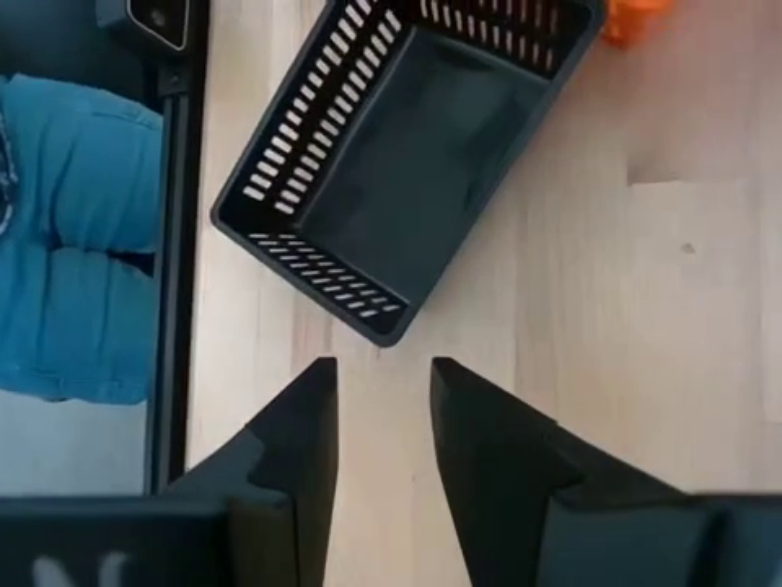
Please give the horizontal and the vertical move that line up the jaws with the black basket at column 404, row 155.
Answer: Right by 2.0 cm, then up by 2.7 cm.
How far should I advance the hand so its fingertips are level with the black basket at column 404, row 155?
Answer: 18.8 cm.
